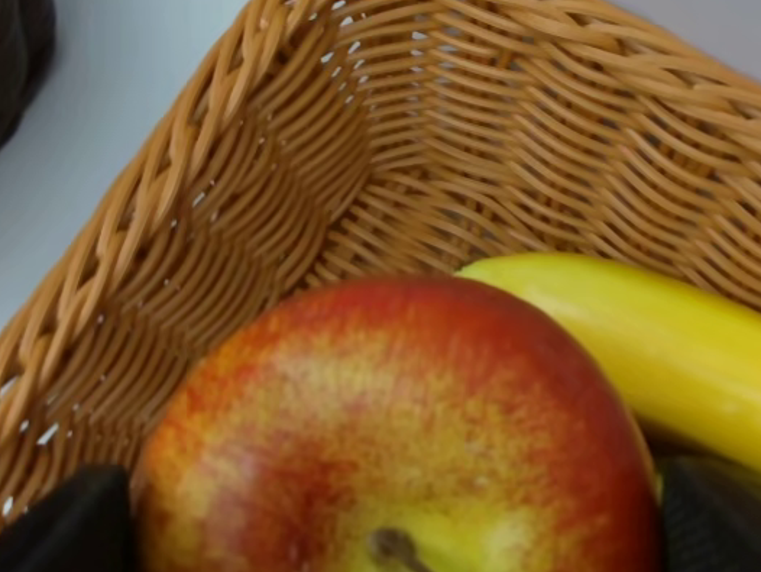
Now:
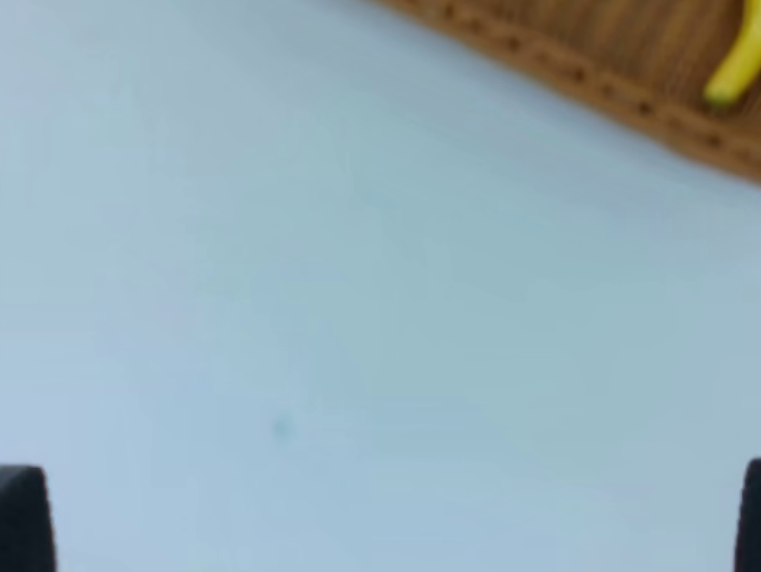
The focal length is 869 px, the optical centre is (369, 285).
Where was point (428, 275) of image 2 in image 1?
out of view
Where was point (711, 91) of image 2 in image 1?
out of view
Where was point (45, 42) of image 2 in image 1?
out of view
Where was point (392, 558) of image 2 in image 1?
out of view
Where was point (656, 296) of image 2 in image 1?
out of view
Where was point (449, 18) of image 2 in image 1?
out of view
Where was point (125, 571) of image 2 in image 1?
out of view
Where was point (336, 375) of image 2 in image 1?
out of view
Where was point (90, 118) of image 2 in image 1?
out of view
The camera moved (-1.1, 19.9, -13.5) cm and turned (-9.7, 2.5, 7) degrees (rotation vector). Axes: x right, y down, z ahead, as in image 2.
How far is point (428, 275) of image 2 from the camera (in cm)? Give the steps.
In image 1: out of view, so can't triangulate
Estimated depth ~ 36.7 cm
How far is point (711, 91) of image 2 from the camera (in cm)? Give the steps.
In image 1: out of view, so can't triangulate
Estimated depth ~ 33.9 cm
